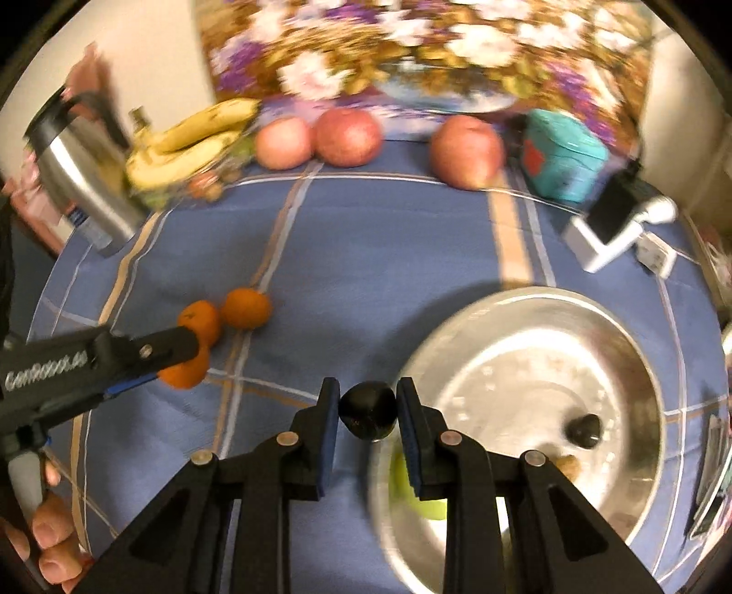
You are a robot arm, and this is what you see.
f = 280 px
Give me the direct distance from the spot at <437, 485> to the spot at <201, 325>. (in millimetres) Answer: 194 mm
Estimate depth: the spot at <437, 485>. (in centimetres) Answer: 6.6 cm
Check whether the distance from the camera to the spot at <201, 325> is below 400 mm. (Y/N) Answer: Y
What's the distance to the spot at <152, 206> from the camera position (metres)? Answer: 0.291 m
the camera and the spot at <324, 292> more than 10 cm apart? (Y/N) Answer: Y
